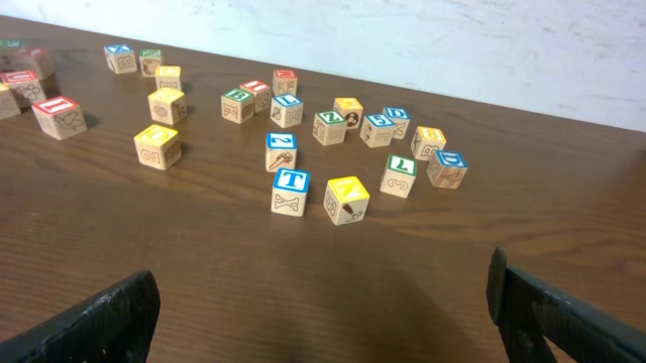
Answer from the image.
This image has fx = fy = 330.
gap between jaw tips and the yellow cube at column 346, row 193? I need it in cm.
about 19 cm
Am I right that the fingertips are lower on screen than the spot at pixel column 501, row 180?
yes
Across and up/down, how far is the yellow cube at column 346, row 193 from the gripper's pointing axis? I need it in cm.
2 cm to the right, 6 cm down
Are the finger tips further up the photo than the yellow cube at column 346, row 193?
no
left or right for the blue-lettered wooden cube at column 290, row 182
left
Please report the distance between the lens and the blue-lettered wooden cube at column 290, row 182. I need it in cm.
about 29 cm
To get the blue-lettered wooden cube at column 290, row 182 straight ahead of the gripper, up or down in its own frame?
down
